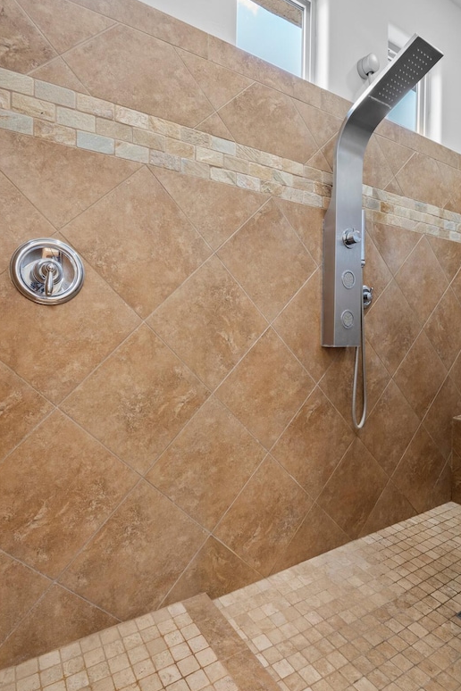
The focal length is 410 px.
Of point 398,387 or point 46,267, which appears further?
point 398,387

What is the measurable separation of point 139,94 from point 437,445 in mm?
2277

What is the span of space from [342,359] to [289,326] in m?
0.35

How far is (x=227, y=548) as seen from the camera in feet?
5.30

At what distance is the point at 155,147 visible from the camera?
1.41m

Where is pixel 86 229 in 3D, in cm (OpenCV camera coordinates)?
(-45, -36, 131)

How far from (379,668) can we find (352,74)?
7.87 feet

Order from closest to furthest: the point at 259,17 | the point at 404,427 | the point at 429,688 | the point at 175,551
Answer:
the point at 429,688 < the point at 175,551 < the point at 259,17 < the point at 404,427

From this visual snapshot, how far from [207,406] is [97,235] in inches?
27.7

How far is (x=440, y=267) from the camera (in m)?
2.32

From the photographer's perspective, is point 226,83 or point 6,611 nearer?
point 6,611

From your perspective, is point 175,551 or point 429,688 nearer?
point 429,688

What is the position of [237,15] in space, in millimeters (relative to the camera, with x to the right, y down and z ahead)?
(29, -1387, 1692)

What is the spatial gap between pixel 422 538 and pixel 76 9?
8.43ft

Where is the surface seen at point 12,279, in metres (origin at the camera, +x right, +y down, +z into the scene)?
(-0.63, -0.19, 1.22)

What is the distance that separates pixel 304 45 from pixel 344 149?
0.65 m

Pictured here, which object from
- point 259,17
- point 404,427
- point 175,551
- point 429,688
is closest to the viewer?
point 429,688

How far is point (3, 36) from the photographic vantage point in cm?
118

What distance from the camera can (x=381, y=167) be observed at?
6.66 feet

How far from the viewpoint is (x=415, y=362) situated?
2.21 metres

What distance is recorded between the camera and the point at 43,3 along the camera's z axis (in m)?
1.22

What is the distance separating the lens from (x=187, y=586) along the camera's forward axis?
1535 mm

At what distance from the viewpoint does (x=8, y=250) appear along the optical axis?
3.95 feet
